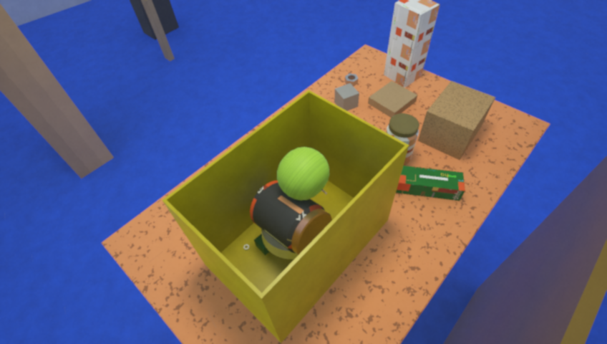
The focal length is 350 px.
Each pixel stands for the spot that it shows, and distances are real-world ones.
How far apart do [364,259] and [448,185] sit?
0.223m

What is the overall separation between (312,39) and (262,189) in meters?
2.337

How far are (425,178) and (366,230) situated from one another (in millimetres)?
194

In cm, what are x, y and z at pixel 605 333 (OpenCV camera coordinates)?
(115.6, 61.9, 134.2)

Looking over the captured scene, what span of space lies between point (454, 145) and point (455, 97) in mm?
106

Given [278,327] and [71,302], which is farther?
[71,302]

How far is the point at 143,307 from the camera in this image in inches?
58.63

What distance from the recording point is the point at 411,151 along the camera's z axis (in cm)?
74.1

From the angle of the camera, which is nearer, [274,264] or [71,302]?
[274,264]

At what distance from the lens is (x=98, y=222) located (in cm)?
176.2

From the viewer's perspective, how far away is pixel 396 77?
93.8 cm

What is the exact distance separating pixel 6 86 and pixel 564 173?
8.631 ft

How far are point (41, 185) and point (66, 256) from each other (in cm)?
53.5

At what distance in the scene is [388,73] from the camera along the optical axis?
3.126 ft

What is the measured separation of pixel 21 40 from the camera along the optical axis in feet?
4.657

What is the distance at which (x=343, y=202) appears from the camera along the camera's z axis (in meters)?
0.719

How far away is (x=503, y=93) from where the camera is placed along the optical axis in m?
2.198

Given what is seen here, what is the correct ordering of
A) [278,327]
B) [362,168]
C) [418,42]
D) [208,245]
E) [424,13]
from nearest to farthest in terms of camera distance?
[208,245] → [278,327] → [362,168] → [424,13] → [418,42]

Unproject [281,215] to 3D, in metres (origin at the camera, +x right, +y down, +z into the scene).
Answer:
(-0.034, 0.067, 0.542)

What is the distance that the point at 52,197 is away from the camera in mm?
1873

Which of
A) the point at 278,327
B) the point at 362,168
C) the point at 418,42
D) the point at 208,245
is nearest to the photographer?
the point at 208,245

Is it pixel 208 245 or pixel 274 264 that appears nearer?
pixel 208 245

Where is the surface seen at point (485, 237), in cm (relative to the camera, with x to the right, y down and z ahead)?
(83.7, 30.1, 160.9)
